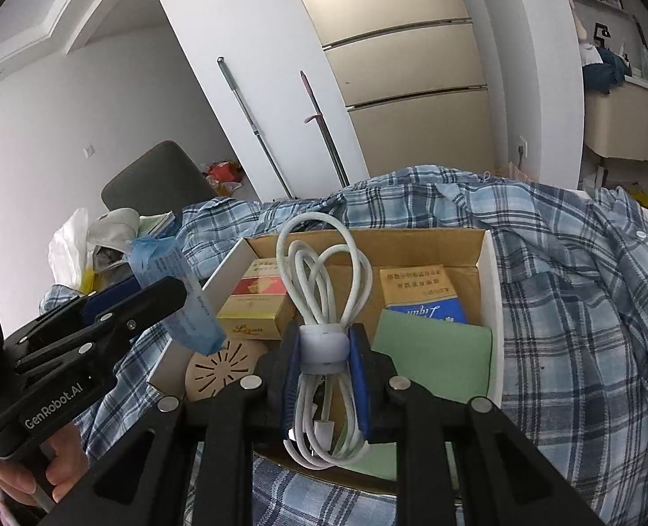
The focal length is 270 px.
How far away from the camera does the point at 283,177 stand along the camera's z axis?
1.765 m

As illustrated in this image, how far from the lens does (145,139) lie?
212.3 centimetres

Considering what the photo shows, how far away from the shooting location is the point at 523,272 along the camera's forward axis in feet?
0.597

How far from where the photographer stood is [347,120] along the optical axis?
4.523 ft

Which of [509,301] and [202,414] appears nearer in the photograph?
[202,414]

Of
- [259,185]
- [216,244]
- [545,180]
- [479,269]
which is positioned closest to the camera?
[479,269]

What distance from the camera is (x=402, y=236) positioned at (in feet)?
0.713

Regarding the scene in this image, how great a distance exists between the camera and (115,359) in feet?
0.275

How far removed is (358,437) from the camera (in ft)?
0.317

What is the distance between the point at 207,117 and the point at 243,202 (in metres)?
3.169

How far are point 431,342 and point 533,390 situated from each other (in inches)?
3.38

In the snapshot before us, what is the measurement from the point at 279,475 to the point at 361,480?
67 mm

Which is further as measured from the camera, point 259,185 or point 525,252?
point 259,185

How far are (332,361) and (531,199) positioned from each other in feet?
0.751

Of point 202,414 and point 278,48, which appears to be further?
point 278,48

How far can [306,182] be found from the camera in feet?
5.753

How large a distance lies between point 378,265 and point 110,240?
426 millimetres

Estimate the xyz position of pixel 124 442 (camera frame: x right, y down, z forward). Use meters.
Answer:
(-0.052, 0.047, 0.045)

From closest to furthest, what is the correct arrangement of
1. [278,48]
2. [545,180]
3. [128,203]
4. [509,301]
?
[509,301], [128,203], [545,180], [278,48]

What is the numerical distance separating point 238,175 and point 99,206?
1.617m

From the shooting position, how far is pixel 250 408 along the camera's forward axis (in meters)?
0.069

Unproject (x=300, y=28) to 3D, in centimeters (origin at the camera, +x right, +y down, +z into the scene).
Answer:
(-11.8, -121.5, 102.4)

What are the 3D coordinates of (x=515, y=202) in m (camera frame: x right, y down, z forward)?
(0.176, -0.055, 0.202)
